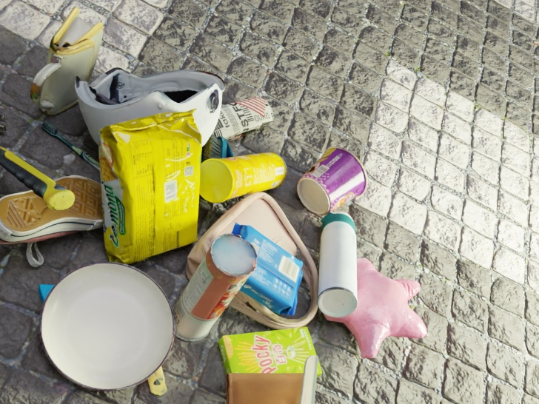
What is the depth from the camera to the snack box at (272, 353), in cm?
109.0
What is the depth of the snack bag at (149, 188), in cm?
104.9
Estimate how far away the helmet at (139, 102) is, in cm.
115.4
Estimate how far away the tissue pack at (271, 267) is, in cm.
106.7
